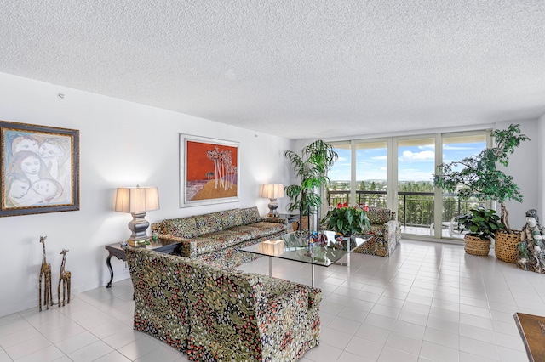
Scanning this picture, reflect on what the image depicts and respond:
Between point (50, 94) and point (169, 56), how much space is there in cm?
170

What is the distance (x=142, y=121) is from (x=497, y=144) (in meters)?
5.83

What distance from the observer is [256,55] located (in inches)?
95.5

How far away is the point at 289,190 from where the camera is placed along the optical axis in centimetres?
672

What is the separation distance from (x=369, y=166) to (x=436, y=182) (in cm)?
155

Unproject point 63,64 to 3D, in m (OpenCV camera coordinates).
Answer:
(-1.89, -1.06, 2.61)

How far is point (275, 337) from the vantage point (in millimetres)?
1892

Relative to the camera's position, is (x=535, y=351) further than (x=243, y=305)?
No

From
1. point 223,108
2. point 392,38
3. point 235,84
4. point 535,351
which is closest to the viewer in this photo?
point 535,351

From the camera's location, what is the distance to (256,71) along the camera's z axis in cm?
279

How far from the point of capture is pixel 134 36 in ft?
6.85

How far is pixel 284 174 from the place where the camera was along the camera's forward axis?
732cm

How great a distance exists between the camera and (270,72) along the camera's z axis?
9.24 feet

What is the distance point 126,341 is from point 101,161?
2.17m

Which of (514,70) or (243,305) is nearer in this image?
(243,305)

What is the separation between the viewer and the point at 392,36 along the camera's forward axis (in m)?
2.10

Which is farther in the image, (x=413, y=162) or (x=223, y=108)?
(x=413, y=162)

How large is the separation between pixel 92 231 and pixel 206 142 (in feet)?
7.32

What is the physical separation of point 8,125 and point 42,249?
131 cm

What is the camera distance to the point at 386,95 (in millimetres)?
3578

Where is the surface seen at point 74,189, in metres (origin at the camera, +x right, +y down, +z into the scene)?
(-2.26, 0.10, 3.29)

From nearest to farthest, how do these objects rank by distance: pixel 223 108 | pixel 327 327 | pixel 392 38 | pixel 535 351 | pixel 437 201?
pixel 535 351 < pixel 392 38 < pixel 327 327 < pixel 223 108 < pixel 437 201

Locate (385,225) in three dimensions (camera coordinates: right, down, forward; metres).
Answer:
(1.95, 0.77, 4.98)
